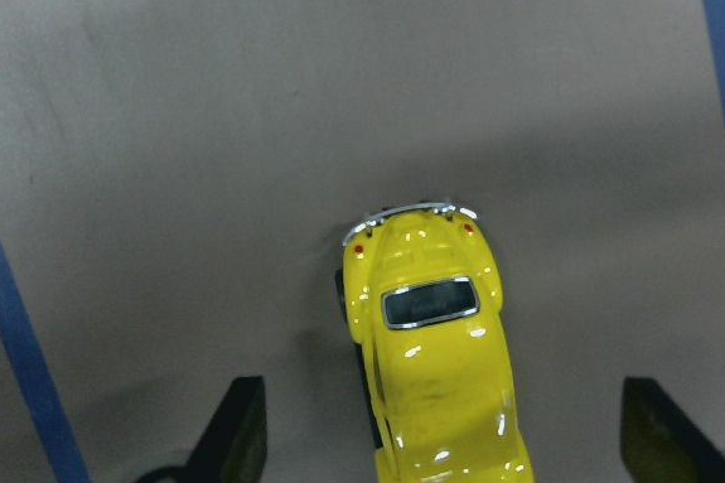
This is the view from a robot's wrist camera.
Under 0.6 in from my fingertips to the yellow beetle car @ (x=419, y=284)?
No
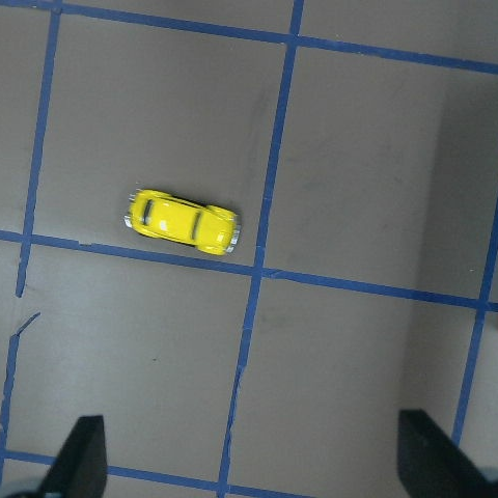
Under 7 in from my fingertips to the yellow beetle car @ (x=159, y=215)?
No
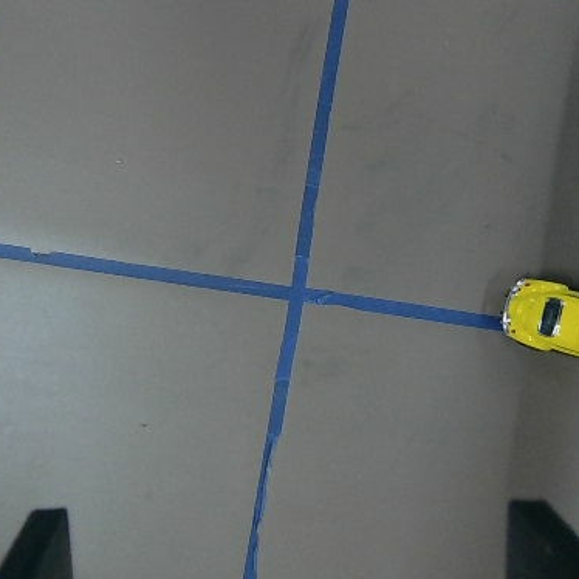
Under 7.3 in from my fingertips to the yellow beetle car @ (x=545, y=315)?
No
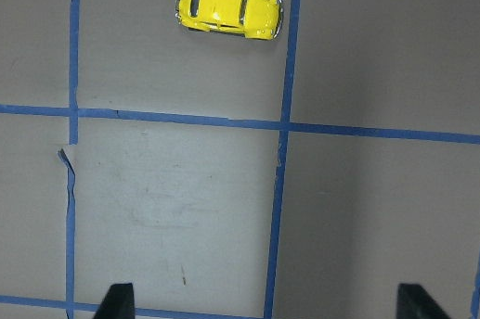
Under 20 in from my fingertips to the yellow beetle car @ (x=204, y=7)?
Yes
